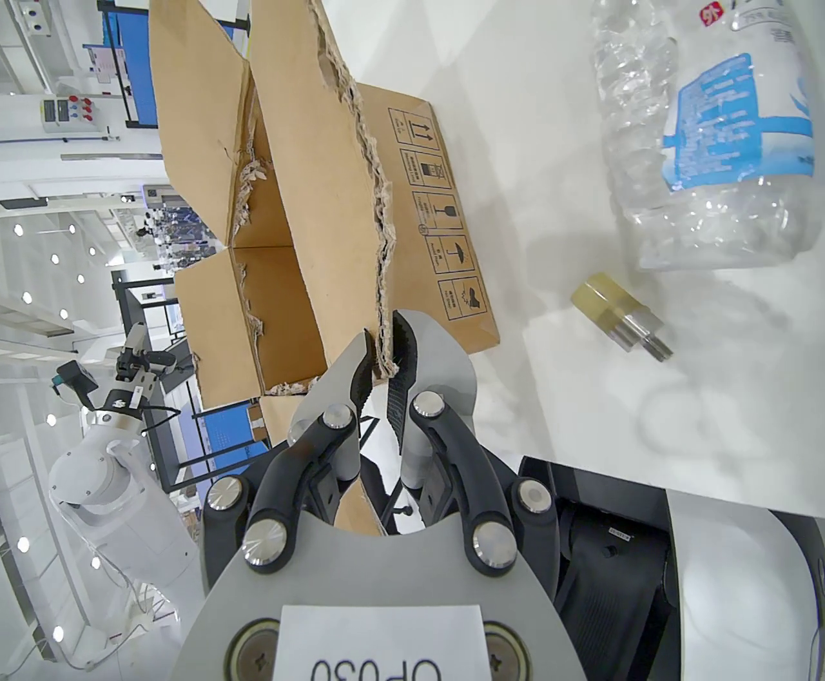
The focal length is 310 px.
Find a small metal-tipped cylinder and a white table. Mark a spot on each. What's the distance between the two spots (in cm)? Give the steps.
Small metal-tipped cylinder: at (617, 322), depth ≈ 17.4 cm
White table: at (547, 211), depth ≈ 21.3 cm
Gap in the image plane ≈ 8.3 cm
Depth gap = 21.3 - 17.4 = 3.9 cm
Distance = √(gap in the image plane² + depth gap²) = √(8.3² + 3.9²) = 9.2 cm
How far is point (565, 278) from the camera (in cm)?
21.2
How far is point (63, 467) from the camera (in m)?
0.414
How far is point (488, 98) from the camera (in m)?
0.232
